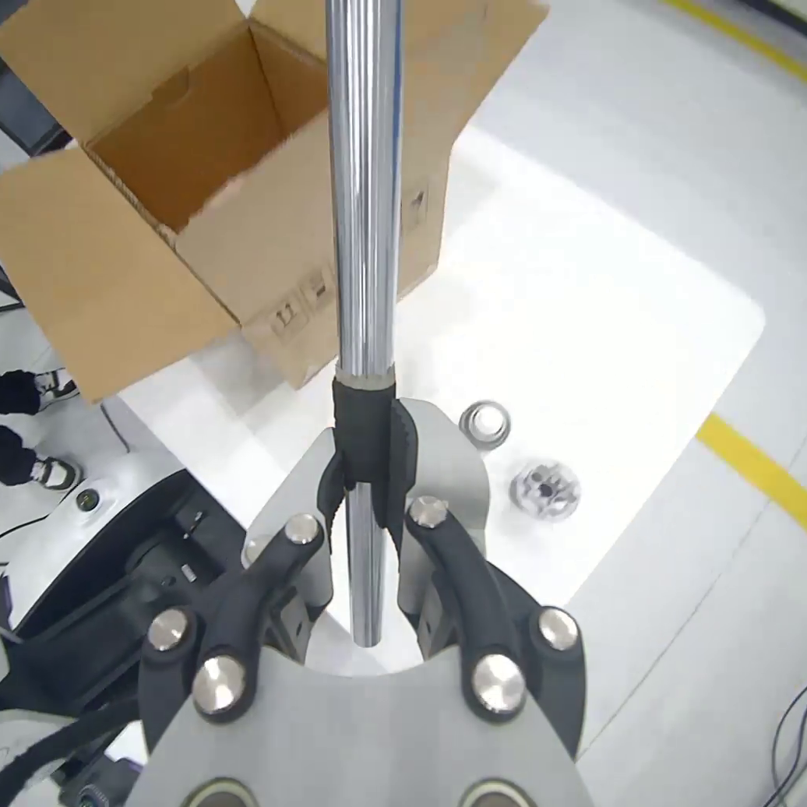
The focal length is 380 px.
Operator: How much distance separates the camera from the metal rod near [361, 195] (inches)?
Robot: 3.2 in
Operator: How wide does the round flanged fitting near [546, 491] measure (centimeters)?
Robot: 5.8 cm
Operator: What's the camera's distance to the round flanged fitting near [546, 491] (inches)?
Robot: 13.7 in
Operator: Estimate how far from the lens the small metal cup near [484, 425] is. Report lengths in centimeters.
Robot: 32.1 cm
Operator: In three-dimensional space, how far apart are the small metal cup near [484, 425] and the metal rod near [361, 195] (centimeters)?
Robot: 26.5 cm
